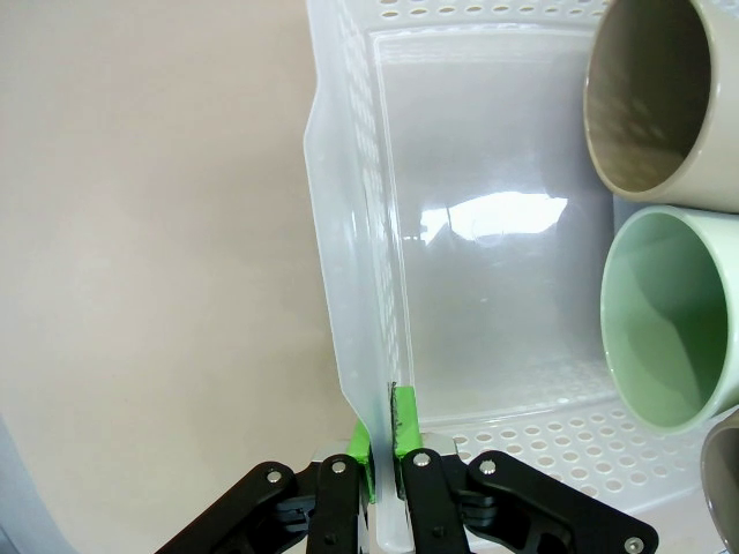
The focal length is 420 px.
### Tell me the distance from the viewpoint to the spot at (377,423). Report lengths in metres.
0.120 metres.

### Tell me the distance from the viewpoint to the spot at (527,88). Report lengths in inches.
6.7 inches.

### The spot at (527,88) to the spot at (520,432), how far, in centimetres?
17.1 centimetres.

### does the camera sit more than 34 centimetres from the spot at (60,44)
No.

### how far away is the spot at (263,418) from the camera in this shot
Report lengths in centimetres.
23.0 centimetres.

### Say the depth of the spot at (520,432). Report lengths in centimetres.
20.0 centimetres.

